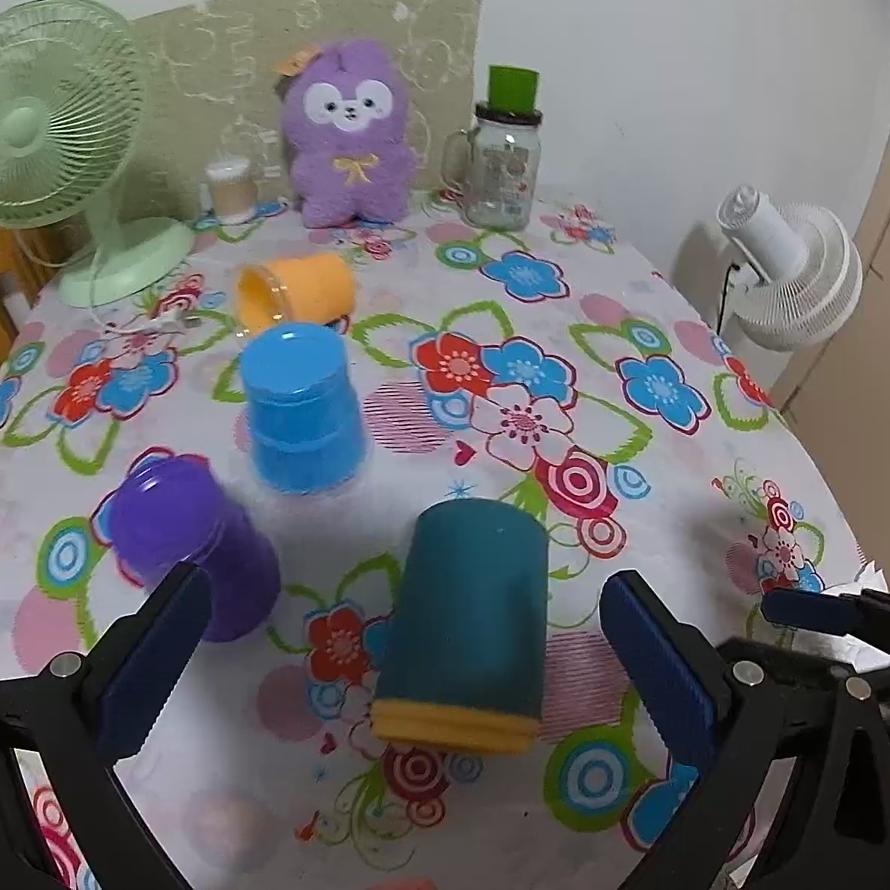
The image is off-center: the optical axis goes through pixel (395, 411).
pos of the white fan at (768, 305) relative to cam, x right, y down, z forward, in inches 23.4, -8.1, 22.3
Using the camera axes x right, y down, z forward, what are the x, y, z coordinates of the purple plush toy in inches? -2.3, -13.3, 15.6
